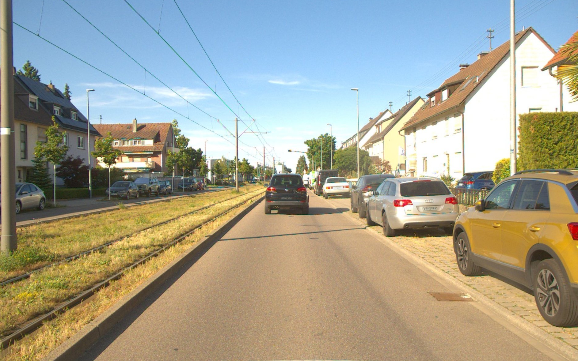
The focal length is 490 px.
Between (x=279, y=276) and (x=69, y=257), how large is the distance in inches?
191

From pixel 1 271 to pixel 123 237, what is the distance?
4.87 metres

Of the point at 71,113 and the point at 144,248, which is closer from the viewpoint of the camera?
the point at 144,248

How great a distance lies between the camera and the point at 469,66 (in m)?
44.2

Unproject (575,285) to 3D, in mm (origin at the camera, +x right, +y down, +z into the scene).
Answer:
(2776, 973, 4783)

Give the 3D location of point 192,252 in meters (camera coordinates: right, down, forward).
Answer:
(-1.83, 1.30, 9.36)

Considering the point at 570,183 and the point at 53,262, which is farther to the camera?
the point at 53,262

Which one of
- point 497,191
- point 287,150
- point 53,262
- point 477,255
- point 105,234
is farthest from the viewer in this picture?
point 287,150

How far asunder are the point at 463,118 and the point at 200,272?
2973cm

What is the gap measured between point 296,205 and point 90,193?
1085 inches

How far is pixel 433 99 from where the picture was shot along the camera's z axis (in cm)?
4435

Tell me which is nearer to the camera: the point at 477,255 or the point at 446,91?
the point at 477,255

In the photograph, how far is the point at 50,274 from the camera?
7768 mm

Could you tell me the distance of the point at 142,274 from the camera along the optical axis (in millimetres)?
7822

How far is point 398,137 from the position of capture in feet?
205

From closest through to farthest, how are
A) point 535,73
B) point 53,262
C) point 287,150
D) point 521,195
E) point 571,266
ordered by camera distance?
point 571,266
point 521,195
point 53,262
point 535,73
point 287,150

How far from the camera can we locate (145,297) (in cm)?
610

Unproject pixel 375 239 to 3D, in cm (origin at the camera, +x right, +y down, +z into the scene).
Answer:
(216, 141, 1229)

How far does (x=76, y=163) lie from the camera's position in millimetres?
45238

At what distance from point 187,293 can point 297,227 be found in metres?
8.76

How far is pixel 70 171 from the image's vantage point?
45757mm

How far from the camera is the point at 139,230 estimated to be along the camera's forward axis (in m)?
14.6

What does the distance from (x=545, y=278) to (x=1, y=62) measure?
958 centimetres
